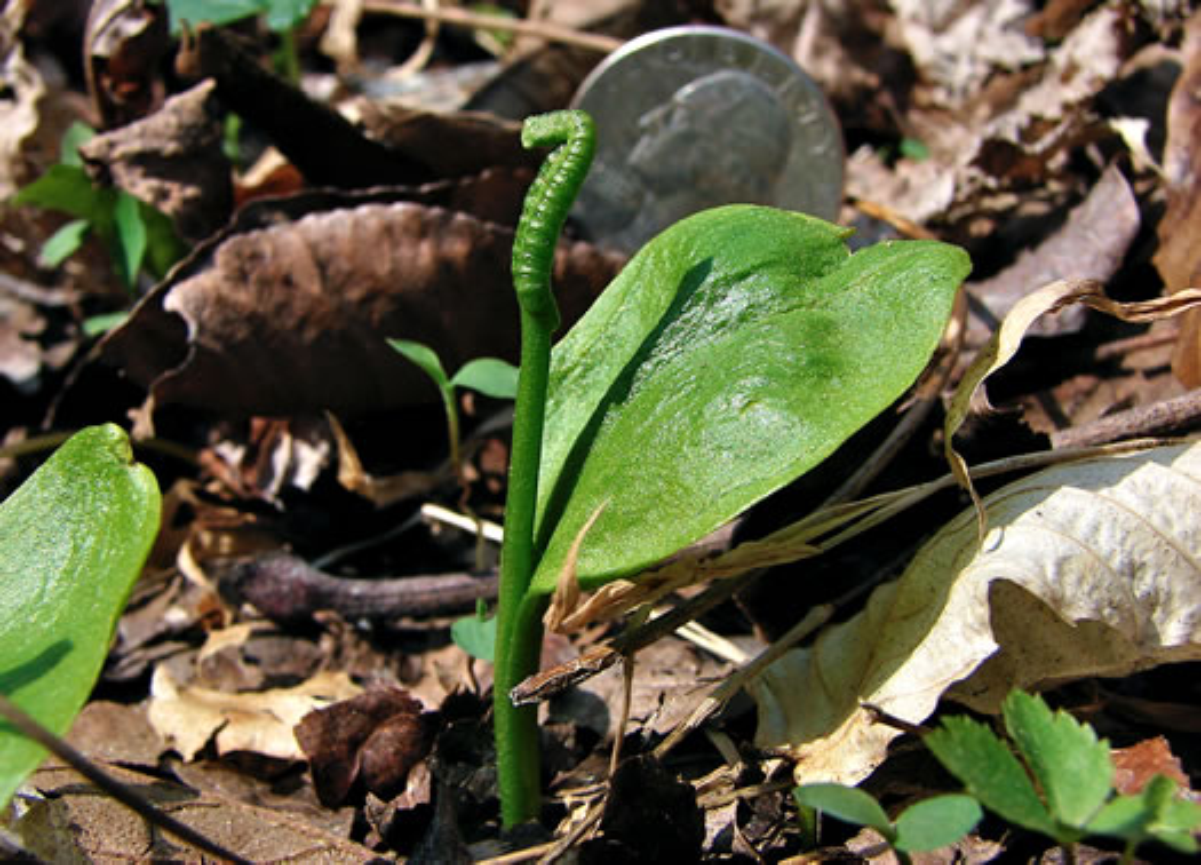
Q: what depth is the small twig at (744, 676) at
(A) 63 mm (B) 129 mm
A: (B)
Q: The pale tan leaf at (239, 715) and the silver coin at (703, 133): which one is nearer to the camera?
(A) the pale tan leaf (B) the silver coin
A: (A)
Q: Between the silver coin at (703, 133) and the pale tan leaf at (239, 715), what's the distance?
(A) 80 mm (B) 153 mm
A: (A)
